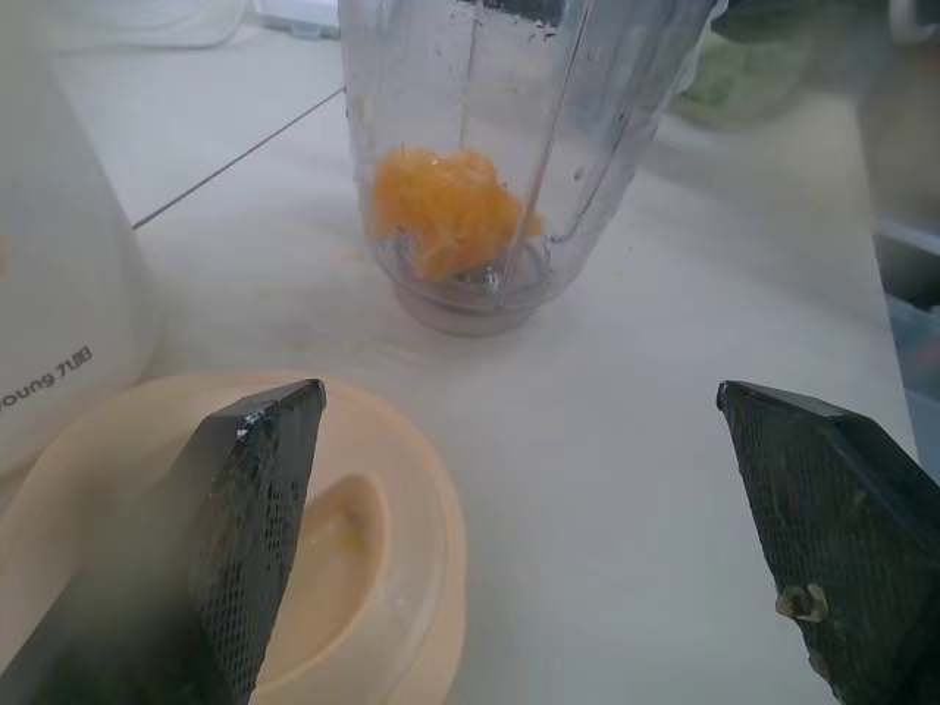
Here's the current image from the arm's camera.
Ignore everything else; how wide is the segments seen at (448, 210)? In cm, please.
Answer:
5.2 cm
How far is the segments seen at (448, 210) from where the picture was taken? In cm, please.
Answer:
About 19.8 cm from the camera.
